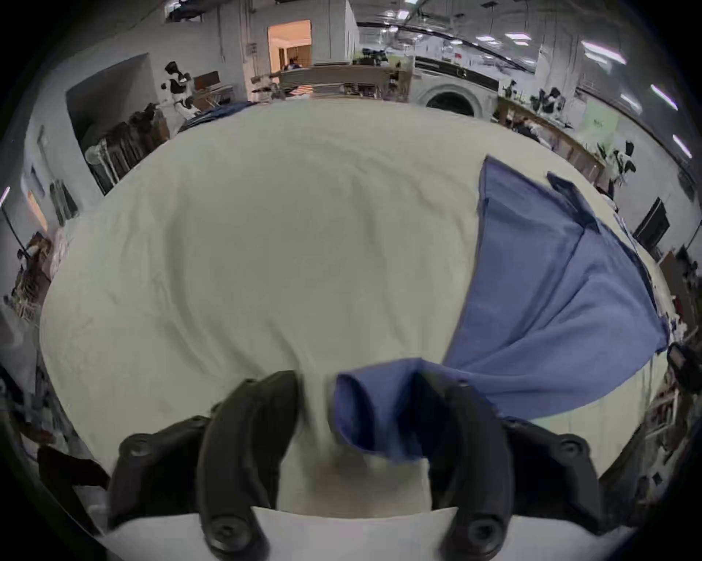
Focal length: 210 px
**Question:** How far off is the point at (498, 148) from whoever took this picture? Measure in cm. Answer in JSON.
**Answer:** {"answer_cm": 36.3}

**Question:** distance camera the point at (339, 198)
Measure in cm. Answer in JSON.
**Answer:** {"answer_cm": 18.4}

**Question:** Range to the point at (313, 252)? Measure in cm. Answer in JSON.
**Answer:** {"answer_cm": 14.6}

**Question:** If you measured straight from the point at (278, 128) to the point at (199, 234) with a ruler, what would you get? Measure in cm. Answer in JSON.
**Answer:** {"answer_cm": 31.7}

